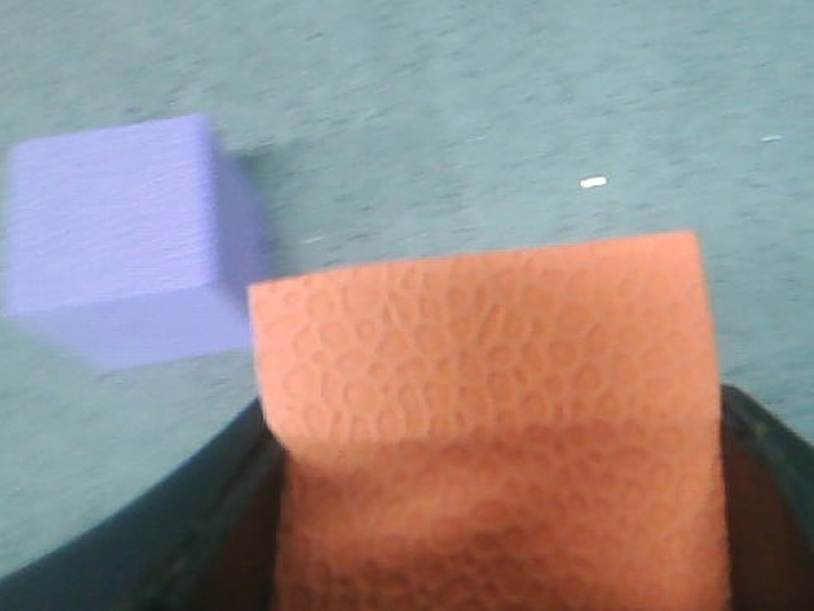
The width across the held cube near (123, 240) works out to 8.7 cm.
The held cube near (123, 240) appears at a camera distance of 24.4 cm.
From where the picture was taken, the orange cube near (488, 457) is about 9.9 cm away.
